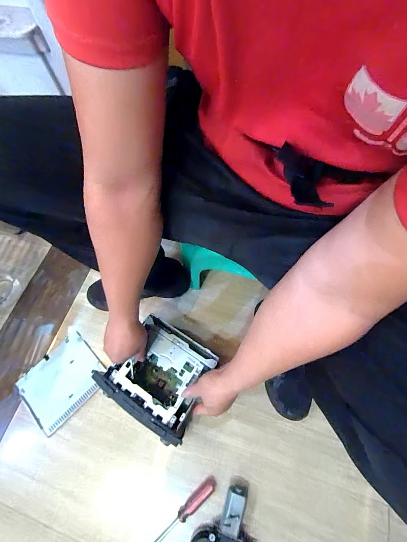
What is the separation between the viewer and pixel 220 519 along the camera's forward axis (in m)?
0.487

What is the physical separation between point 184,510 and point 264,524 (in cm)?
15.8

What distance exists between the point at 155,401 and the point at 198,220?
1.207ft

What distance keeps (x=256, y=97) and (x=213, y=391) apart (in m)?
0.392

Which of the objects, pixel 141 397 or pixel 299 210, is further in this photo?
pixel 141 397

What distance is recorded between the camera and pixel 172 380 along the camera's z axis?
0.588m

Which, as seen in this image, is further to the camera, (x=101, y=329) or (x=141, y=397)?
(x=101, y=329)

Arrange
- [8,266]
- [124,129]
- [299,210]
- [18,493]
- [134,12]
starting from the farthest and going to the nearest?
[8,266]
[18,493]
[299,210]
[124,129]
[134,12]

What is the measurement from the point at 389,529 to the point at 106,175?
77.9 centimetres

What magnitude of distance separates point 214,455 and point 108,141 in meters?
0.609

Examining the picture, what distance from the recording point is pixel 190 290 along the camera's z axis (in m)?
0.686

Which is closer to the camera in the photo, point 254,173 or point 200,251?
point 254,173

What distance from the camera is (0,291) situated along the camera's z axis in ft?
2.234

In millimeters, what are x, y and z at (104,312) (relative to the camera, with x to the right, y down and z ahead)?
(-263, 110, 681)

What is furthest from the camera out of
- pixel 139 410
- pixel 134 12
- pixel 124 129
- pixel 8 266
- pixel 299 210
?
pixel 8 266

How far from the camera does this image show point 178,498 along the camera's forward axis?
1.692 feet

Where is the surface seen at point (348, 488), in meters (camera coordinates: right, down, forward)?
(0.289, 0.435, 0.514)

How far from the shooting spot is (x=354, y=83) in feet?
0.549

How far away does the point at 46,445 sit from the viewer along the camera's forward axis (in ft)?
1.831

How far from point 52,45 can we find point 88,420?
69.3cm

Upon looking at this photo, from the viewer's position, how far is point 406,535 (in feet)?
1.569

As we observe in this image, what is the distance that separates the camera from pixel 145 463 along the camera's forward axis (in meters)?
0.540

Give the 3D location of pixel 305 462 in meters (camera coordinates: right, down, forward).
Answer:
(0.213, 0.400, 0.537)
